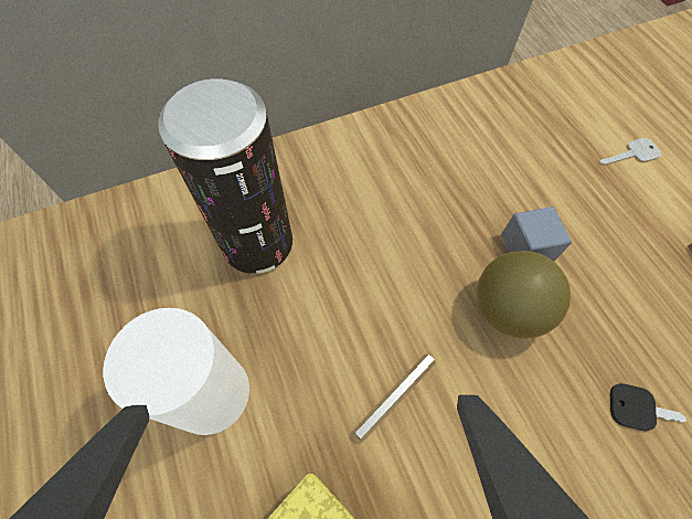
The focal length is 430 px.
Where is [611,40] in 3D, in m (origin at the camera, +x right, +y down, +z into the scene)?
(0.271, -0.223, 0.442)

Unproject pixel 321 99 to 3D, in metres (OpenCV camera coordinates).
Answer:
(-0.044, -0.293, 0.798)

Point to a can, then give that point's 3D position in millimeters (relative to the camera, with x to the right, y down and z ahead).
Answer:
[230,170], at (-57, -44, 214)

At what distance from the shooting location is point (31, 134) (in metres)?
0.63

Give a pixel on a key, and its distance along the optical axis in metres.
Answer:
(638,408), 0.275 metres

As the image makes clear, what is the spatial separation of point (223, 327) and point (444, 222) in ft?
0.60

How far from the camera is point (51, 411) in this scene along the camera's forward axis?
276 mm

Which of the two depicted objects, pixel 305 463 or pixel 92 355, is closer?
pixel 305 463

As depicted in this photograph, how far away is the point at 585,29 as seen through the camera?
5.128ft

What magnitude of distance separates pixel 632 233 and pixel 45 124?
0.74m

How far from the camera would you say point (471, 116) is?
0.39m

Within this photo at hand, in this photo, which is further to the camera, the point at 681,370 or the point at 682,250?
the point at 682,250

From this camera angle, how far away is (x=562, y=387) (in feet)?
0.93

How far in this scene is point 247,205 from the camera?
24.3cm

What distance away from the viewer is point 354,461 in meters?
0.26

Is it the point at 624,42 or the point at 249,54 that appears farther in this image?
the point at 249,54

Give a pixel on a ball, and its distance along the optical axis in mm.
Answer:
(523, 294), 256 mm

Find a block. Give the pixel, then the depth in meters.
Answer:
(536,233), 0.302 meters

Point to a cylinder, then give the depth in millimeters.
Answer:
(176,372), 201 millimeters

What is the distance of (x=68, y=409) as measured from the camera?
0.28 metres

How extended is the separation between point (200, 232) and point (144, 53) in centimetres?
40.6

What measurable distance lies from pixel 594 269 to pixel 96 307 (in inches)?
14.27
